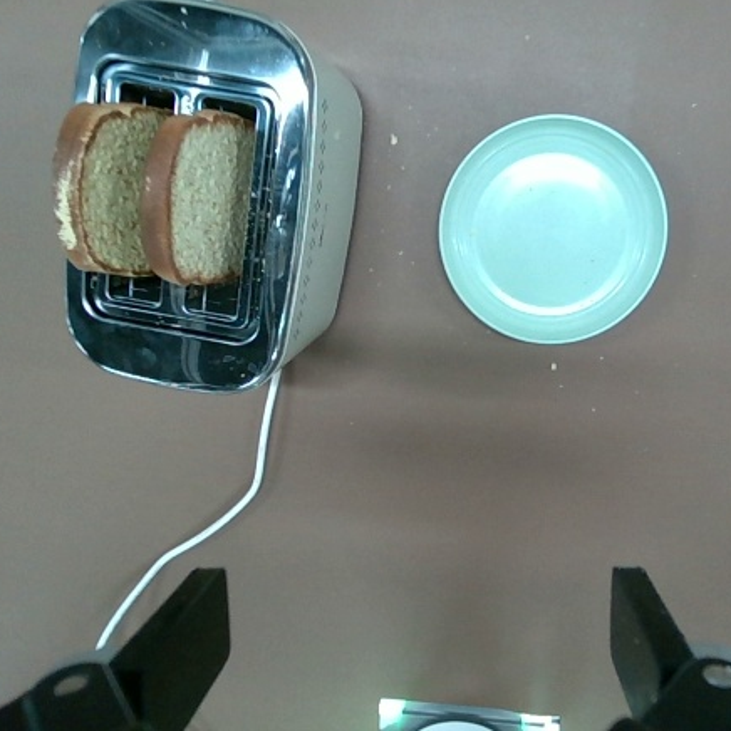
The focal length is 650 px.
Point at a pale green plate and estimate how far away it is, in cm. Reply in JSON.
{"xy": [554, 228], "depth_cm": 58.4}
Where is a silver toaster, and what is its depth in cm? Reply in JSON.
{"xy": [316, 178], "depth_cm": 43.4}
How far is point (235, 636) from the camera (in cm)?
69.2
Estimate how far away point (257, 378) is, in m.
0.444
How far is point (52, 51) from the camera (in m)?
0.572
